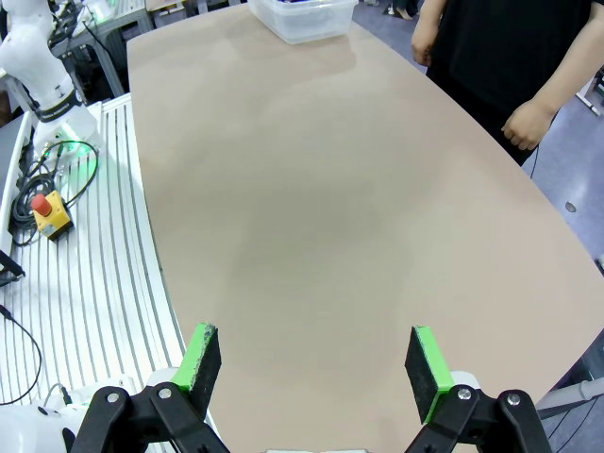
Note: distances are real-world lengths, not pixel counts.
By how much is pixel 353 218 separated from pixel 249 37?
0.592 meters

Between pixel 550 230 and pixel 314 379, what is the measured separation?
1.416ft

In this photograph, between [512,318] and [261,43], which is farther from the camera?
[261,43]

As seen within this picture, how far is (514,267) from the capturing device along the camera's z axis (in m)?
0.420

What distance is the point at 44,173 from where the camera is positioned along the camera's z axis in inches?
28.04

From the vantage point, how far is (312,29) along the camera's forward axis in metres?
0.694

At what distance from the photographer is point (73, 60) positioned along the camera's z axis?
1602 millimetres

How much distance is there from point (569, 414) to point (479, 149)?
4.371ft

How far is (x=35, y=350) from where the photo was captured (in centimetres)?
50.3

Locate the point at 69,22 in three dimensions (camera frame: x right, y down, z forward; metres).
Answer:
(-1.150, -1.042, 1.161)

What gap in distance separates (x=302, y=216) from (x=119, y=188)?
19.10 inches

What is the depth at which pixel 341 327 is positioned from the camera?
0.390m

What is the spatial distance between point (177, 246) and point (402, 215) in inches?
12.45

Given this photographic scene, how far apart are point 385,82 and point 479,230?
0.366 metres

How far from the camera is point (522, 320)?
14.97 inches

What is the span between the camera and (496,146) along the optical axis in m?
0.543

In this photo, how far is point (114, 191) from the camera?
69.9cm

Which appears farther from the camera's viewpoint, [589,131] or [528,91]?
[589,131]

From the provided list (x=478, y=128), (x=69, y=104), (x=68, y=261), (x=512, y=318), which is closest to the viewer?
(x=512, y=318)

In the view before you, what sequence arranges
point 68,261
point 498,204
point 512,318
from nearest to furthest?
point 512,318
point 498,204
point 68,261

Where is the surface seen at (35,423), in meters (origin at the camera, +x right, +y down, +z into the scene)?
(-0.297, 0.211, 0.250)

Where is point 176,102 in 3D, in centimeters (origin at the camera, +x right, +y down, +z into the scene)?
(-25.3, -26.4, 62.4)

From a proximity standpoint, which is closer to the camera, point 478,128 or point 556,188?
point 478,128
